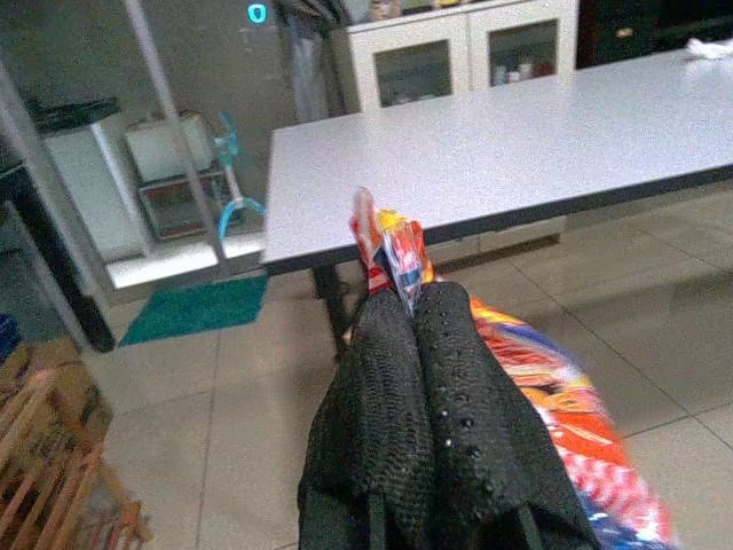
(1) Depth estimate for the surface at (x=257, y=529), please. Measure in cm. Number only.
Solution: 87.7
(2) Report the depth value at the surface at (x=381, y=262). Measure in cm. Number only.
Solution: 10.1
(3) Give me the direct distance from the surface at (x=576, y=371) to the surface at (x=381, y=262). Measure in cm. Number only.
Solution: 6.0
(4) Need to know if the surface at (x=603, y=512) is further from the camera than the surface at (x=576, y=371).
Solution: no
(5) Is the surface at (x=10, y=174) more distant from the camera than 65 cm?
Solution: yes
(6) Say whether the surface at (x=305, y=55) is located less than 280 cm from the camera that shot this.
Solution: yes
